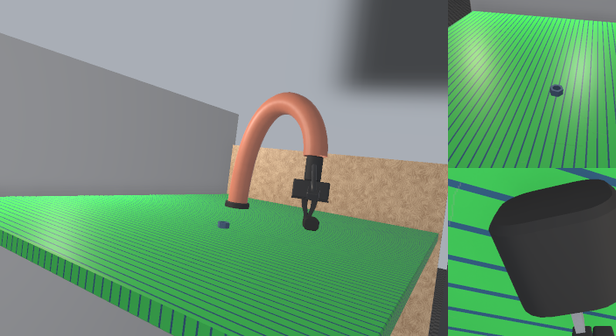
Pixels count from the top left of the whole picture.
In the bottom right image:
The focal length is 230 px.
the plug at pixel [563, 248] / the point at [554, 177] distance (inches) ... 1.5
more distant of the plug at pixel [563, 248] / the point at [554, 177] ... point at [554, 177]
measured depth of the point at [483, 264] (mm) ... 116
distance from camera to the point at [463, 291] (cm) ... 12.6
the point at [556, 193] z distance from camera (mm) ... 82
